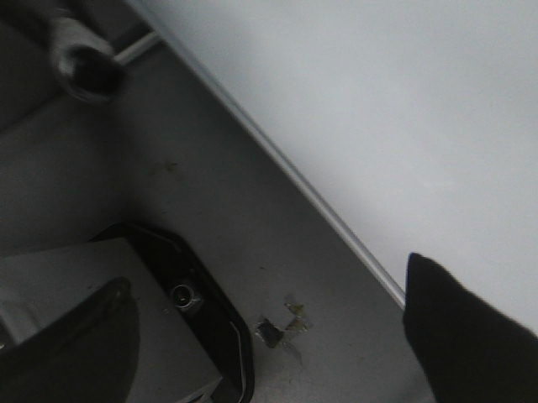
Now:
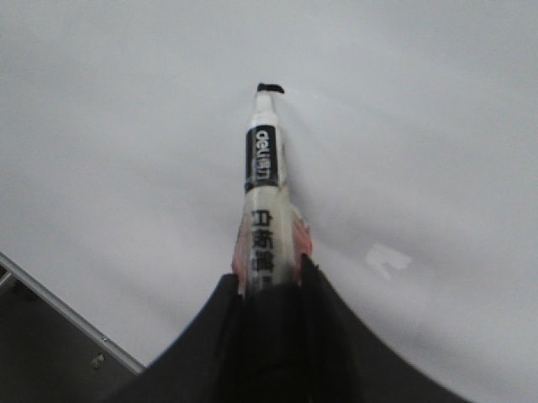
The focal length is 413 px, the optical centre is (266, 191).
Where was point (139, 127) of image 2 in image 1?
out of view
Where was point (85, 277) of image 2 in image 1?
[242, 49]
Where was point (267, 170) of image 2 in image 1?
out of view
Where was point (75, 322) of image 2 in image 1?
[215, 86]
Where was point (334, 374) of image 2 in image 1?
on the gripper
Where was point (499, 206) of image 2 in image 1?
out of view
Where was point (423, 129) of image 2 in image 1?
out of view
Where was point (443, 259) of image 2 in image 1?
[524, 52]
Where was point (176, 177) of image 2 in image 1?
out of view
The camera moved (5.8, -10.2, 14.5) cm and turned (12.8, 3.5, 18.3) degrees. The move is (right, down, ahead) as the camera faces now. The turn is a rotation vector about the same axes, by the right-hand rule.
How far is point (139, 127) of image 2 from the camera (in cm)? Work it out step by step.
Match in image 1: out of view, so can't triangulate
Depth: about 22.5 cm
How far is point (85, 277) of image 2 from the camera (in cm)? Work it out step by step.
Match in image 1: (242, 49)
Lens distortion: small
Without the rotation = (242, 49) rotated by (-12.8, -3.5, -18.3) degrees = (191, 162)
Shift in y = 162 - 277 = -115 px
Pixels from centre = 162 - 191 = -29 px
Depth = (focal length * move down - pixels from centre * move ahead) / shift = (413 * (-10.2) - (-29) * 14.5) / (-115) = (-4212.6 - (-420.5)) / (-115) = -3792.1 / (-115) = 33.0 cm
